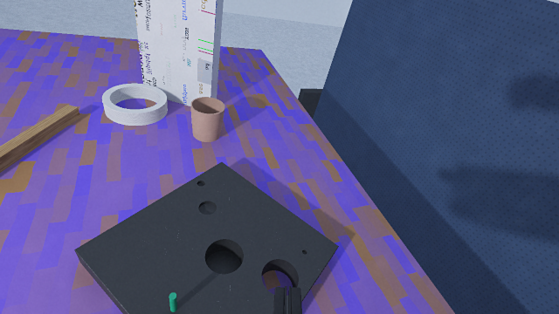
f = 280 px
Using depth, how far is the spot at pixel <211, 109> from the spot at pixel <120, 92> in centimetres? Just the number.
16.6
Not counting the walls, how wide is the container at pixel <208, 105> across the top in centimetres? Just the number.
4.8
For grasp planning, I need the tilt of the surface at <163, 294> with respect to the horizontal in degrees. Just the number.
0
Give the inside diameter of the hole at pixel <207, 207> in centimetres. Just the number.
2.1
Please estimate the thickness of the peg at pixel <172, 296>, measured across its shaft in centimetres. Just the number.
0.6
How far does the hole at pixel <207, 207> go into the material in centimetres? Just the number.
0.5
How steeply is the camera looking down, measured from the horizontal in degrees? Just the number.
39
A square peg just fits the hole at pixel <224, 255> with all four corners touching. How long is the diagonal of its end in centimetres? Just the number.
3.9
